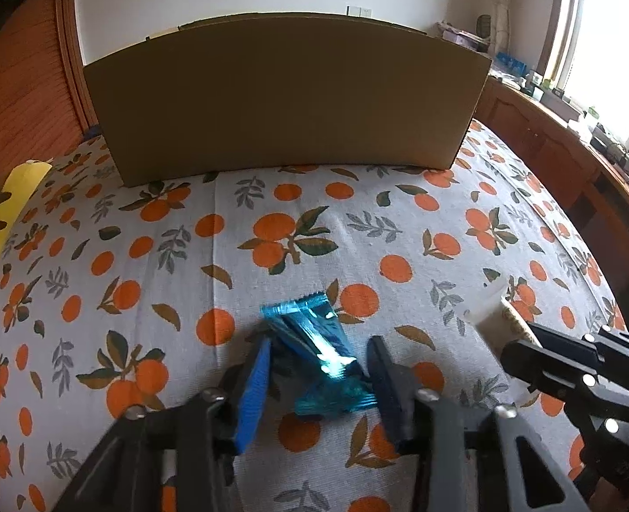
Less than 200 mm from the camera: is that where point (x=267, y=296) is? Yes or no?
yes

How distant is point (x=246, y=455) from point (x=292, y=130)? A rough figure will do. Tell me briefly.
In the real scene, point (x=292, y=130) and point (x=246, y=455) are separated by 202 mm, point to point.

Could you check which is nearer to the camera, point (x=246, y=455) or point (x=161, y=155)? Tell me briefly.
Of point (x=246, y=455) and point (x=161, y=155), the one in front from the camera's view is point (x=246, y=455).

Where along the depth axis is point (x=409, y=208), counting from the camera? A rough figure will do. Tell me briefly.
Seen from the camera, point (x=409, y=208) lies at a depth of 192 mm.

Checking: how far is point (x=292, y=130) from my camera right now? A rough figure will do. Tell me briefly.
Along the camera's viewing axis, point (x=292, y=130) is 185 mm out.

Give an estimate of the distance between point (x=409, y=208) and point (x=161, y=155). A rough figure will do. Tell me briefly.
The distance from point (x=409, y=208) to point (x=161, y=155) is 197 mm.

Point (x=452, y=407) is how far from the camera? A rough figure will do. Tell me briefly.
Point (x=452, y=407) has a depth from the camera of 64 mm.

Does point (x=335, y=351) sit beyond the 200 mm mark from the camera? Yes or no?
no

